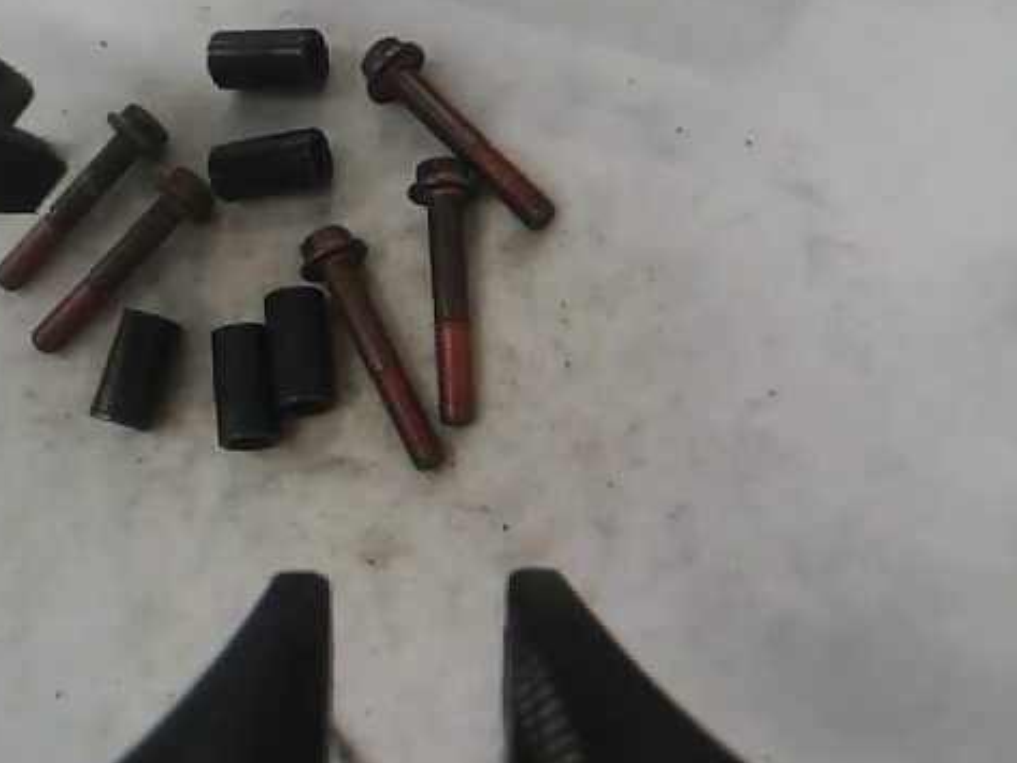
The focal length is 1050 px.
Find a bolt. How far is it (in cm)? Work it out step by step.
Position in the image: (334, 256)
Endpoints: (316, 231), (444, 447)
Span in pixels = sqrt((444 - 316)^2 + (447 - 231)^2) = 251 px
True span ≈ 7.1 cm
Depth = focal length * true span / span in pixels = 1050 * 7.1 / 251 = 29.7 cm
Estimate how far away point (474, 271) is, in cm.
29.7
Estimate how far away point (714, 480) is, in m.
0.26
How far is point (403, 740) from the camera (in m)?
0.27
